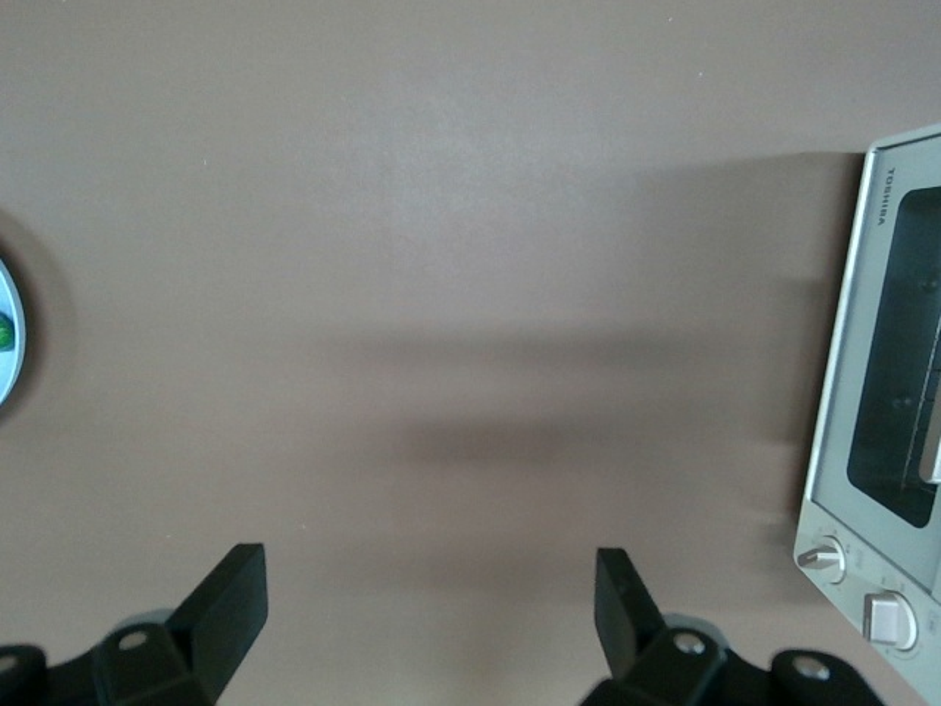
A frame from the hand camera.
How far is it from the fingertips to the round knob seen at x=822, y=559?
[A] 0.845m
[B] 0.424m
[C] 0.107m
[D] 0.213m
B
